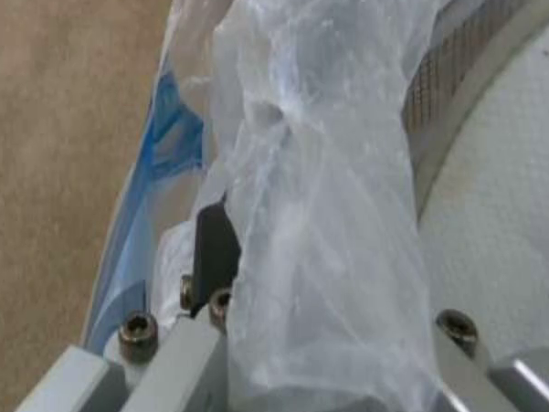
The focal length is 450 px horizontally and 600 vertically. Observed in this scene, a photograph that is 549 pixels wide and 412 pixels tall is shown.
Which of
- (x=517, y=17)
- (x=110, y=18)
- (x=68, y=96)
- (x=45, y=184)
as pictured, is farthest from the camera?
(x=110, y=18)

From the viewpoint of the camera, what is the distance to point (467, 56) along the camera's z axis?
16.8cm

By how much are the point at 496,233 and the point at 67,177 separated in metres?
0.499

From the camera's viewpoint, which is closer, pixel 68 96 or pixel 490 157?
pixel 490 157

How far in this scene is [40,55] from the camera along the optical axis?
2.008ft

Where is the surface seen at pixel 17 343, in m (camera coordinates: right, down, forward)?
(-0.265, 0.107, 0.436)

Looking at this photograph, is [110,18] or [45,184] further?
[110,18]

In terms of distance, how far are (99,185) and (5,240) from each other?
0.117 meters

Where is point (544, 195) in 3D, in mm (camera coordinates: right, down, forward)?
(88, -3, 157)

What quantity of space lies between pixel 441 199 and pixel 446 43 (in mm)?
43

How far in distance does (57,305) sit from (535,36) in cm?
46.1

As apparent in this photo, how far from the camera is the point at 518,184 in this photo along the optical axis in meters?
0.161

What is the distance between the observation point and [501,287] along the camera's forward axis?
166mm

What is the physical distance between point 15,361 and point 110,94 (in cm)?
29.7

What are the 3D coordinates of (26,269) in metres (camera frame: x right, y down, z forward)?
(-0.275, 0.053, 0.472)

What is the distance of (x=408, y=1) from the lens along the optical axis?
110 millimetres

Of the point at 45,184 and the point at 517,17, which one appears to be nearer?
the point at 517,17

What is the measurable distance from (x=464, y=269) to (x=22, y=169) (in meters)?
0.522

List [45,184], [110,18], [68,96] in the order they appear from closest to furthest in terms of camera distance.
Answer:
[45,184]
[68,96]
[110,18]

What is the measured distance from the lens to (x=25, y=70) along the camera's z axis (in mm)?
593

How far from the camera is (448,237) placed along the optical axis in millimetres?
175

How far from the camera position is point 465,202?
17.1cm

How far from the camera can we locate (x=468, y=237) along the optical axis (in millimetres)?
171
